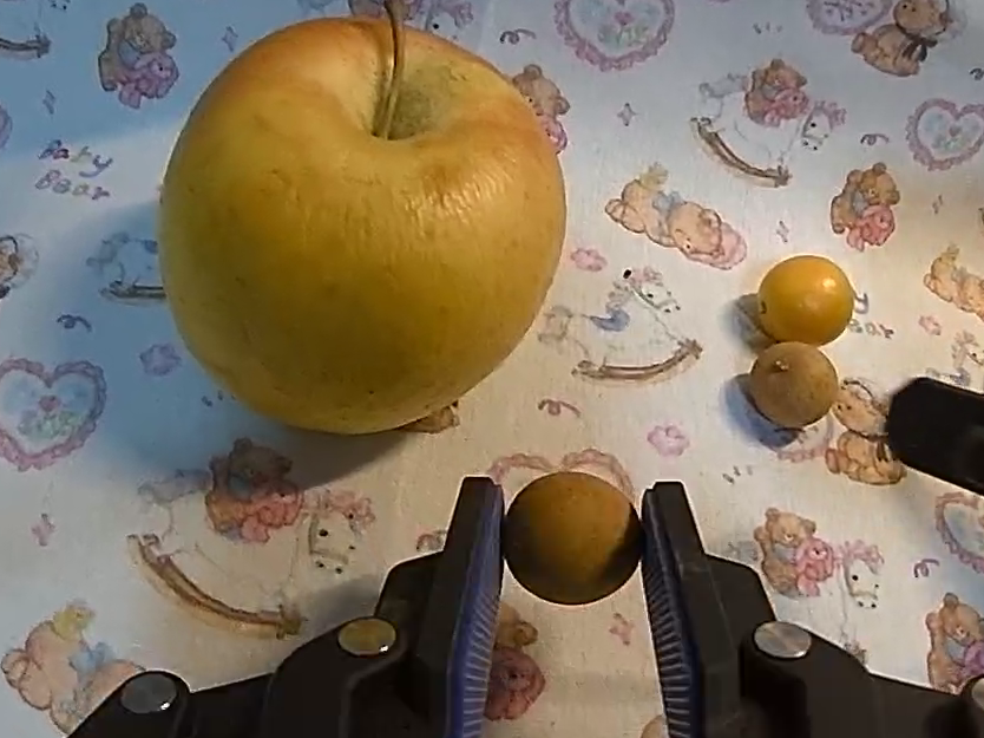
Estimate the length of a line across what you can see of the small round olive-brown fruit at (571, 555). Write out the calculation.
Physical size ≈ 2.2 cm
Endpoints: (571, 471), (571, 605)
Apparent size = 605 - 471 = 134 px
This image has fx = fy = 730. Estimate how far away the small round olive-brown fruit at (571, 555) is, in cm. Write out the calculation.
Depth = focal length * physical size / apparent size = 730 * 2.2 / 134 = 12.0 cm
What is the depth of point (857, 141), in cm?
24.0
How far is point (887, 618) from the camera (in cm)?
16.3
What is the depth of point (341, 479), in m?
0.15
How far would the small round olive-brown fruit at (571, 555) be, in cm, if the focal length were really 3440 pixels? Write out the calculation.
Depth = focal length * physical size / apparent size = 3440 * 2.2 / 134 = 56.5 cm
